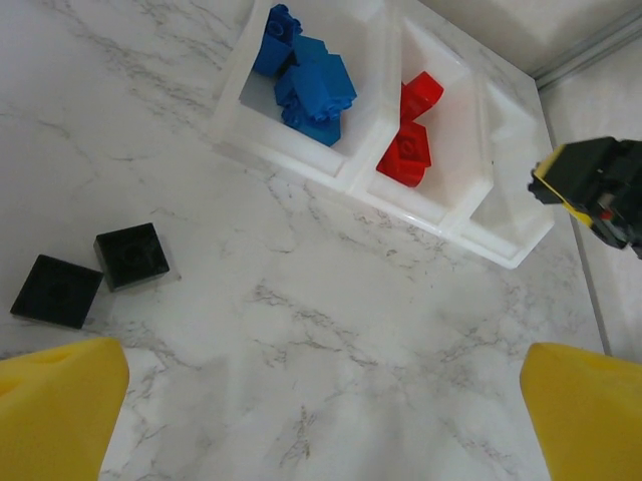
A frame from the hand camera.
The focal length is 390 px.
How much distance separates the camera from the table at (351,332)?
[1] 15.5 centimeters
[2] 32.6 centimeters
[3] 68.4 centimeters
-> [2] 32.6 centimeters
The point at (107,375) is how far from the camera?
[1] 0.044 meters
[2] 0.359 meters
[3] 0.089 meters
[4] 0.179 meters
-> [3] 0.089 meters
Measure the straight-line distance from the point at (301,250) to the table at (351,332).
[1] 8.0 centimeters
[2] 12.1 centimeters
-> [1] 8.0 centimeters
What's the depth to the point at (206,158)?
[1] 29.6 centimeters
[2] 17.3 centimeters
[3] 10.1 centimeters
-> [1] 29.6 centimeters
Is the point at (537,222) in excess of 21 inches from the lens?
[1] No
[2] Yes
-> [1] No
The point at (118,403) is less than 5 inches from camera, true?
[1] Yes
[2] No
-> [1] Yes
